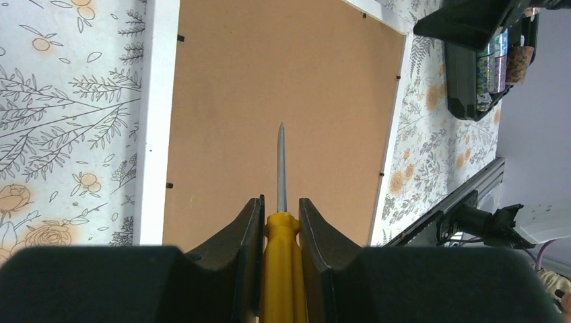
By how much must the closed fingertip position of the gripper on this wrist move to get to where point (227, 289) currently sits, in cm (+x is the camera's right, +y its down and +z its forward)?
(-0.8, 0.3, -10.0)

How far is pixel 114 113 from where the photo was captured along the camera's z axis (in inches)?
8.84

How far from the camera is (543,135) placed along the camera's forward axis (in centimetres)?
77.1

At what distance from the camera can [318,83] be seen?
12.69 inches

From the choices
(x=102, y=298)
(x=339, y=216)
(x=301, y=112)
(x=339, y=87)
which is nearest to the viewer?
(x=102, y=298)

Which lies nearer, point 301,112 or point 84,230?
point 84,230

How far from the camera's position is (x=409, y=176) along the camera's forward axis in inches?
20.86

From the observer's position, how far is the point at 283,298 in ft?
0.30

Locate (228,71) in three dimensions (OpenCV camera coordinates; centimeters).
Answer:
(-5.1, -8.2, 25.5)

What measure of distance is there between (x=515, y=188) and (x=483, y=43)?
0.76 metres

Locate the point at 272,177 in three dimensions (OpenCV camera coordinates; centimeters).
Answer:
(-1.5, 1.4, 30.7)

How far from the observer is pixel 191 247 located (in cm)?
26.5

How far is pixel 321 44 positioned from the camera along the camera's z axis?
0.31m

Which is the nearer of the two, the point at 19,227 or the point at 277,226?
the point at 277,226

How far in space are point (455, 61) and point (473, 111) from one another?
0.10 metres

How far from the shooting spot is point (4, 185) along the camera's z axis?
0.636 feet

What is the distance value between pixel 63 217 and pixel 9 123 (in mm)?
74

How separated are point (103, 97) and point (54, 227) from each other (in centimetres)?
10.5

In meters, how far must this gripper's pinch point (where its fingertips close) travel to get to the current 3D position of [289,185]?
0.17

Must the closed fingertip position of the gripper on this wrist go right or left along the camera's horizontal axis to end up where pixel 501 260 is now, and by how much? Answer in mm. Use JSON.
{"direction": "right", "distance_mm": 27}

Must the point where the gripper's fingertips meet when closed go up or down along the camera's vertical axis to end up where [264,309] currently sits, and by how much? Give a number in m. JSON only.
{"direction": "down", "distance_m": 0.027}

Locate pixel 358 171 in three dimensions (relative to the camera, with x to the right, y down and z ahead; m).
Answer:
(0.099, 0.009, 0.402)

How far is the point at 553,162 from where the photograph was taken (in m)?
0.78

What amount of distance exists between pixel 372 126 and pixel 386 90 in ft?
0.19

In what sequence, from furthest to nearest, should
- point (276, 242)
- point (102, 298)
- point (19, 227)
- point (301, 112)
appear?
point (301, 112) → point (19, 227) → point (276, 242) → point (102, 298)

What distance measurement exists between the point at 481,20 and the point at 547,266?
0.85m

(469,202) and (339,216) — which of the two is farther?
(469,202)
